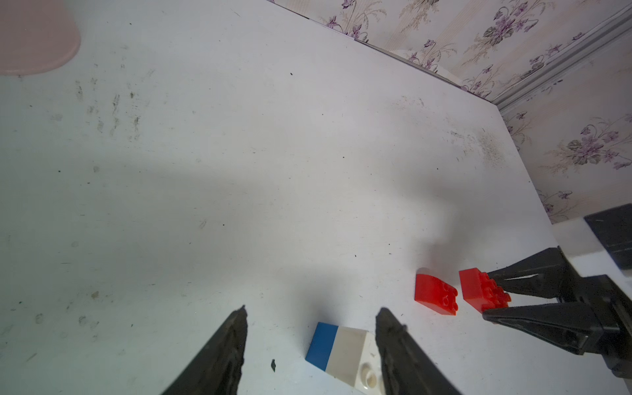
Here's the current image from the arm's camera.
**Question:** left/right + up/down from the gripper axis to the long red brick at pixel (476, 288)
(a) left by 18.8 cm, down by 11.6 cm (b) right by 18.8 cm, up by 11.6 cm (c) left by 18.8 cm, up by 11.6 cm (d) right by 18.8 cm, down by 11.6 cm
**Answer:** d

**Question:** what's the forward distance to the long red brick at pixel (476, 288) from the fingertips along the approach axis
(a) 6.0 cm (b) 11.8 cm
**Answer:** b

